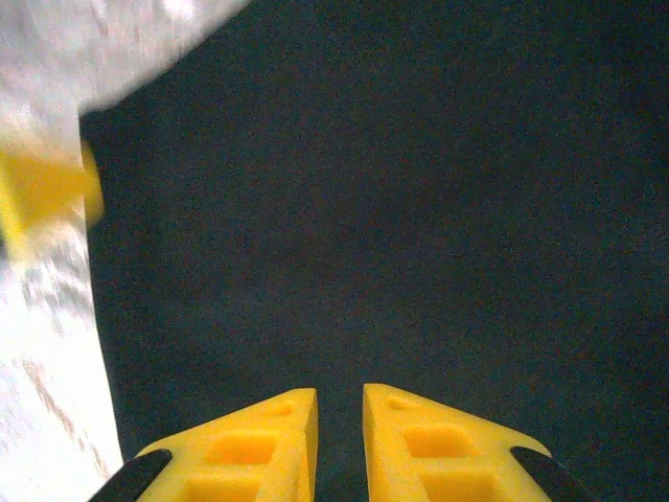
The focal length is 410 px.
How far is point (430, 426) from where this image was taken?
70 millimetres

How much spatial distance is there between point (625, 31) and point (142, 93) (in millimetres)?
229

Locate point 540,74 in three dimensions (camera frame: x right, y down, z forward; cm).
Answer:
(7.0, -6.0, 13.8)

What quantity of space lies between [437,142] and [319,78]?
0.204ft

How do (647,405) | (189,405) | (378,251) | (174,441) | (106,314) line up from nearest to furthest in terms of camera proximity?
(174,441), (647,405), (378,251), (189,405), (106,314)

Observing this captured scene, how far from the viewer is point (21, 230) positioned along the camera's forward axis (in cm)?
10.4

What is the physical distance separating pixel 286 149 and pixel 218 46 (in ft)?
0.23

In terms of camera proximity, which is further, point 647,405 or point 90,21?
point 90,21

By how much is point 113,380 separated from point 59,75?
0.20 meters

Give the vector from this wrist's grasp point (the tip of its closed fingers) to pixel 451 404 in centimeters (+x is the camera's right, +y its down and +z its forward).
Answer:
(4.2, 2.2, 5.9)

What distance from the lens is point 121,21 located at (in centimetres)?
24.2

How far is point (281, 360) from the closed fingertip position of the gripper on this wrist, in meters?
0.10

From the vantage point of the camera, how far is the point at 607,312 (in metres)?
0.13

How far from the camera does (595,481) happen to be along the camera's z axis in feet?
0.43

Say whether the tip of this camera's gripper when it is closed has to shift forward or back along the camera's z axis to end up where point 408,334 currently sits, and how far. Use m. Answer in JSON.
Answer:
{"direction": "forward", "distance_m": 0.067}

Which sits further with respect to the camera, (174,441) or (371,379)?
(371,379)

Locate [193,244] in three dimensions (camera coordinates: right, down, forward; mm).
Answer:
(-74, -4, 213)

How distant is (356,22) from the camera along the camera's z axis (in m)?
0.17

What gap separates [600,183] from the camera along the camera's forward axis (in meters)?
0.13

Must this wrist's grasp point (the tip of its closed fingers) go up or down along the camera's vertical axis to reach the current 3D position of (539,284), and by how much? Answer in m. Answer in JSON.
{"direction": "up", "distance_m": 0.024}

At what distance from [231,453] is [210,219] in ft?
0.50

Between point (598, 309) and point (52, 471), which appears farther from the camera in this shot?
point (52, 471)

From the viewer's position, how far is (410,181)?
16.0 centimetres

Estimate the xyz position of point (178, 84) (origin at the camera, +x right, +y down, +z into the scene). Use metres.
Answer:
(-0.085, -0.090, 0.219)

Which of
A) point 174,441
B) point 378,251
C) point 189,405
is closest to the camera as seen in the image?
point 174,441

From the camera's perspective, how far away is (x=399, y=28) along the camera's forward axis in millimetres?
162

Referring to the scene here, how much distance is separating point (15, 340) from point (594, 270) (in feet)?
1.18
